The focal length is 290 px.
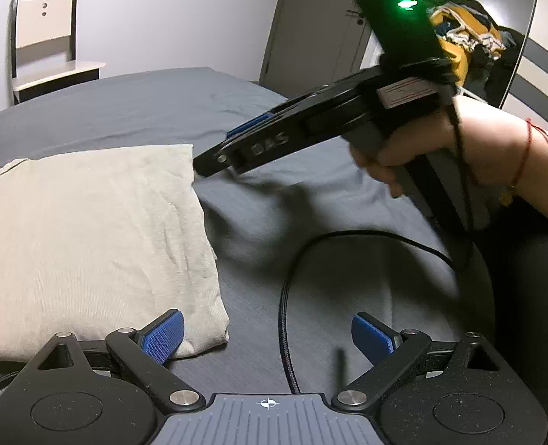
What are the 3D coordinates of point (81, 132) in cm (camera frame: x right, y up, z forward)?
(-24.0, 11.9, 28.9)

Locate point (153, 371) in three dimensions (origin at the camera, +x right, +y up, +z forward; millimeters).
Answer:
(-34, -41, 67)

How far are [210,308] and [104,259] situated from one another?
0.240 feet

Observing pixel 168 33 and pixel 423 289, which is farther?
pixel 168 33

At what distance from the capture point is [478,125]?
0.124 m

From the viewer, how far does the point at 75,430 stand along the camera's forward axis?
1.40 inches

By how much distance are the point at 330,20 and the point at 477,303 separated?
94.41 inches

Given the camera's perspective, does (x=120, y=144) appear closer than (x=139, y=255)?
No

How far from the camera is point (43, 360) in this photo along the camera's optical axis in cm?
6.0

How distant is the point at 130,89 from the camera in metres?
0.454

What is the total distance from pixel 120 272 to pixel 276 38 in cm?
267.0

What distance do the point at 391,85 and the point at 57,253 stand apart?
0.208m

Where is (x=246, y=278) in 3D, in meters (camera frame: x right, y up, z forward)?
(-0.018, -0.036, 0.181)

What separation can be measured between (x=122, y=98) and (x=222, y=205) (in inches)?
13.39

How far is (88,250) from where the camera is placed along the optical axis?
0.149m

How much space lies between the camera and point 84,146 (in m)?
0.263

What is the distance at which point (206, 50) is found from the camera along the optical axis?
1.857m

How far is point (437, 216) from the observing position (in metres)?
0.160

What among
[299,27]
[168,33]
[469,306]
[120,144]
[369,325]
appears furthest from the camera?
[299,27]

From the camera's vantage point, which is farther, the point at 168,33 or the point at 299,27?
the point at 299,27

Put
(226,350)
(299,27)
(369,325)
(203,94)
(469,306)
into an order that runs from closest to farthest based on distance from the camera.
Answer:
(369,325)
(226,350)
(469,306)
(203,94)
(299,27)

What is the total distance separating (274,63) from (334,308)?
2.651 m

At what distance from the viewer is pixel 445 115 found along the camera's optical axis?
0.121 m
